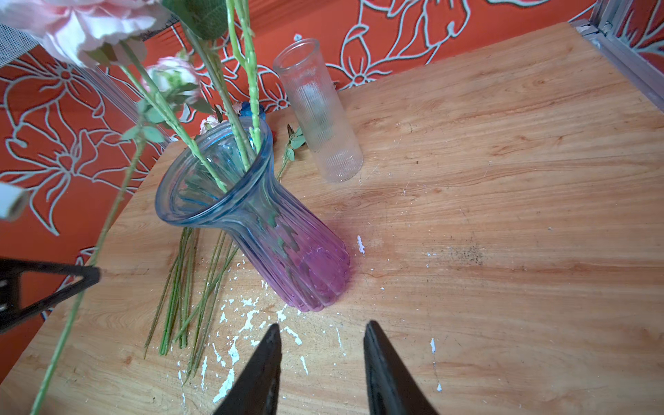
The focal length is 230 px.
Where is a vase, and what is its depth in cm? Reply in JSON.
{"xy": [294, 249], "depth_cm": 22.9}
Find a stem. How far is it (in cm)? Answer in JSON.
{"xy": [157, 101], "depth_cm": 17.0}
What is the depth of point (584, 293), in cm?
22.2
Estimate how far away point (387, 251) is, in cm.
31.8
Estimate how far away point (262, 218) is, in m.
0.186
